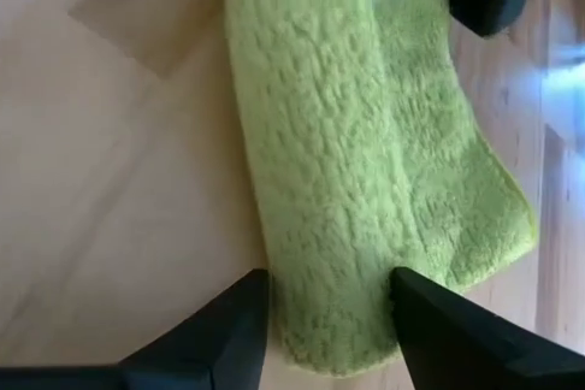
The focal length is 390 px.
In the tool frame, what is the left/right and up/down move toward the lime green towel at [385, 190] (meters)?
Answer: Right by 0.016 m, then up by 0.024 m.
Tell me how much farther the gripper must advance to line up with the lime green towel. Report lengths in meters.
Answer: 0.012 m.
